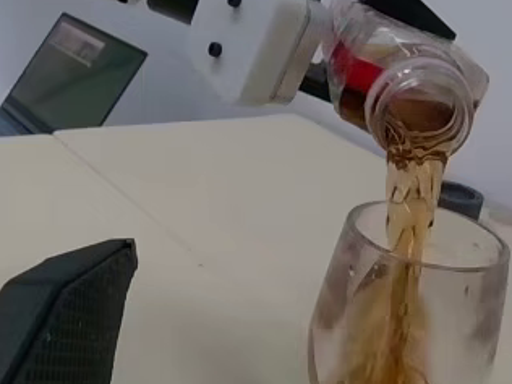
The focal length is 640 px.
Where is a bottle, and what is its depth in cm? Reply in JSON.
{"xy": [404, 85], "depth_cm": 22.1}
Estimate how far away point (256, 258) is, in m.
0.532
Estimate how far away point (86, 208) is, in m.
0.558
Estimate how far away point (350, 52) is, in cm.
24.0
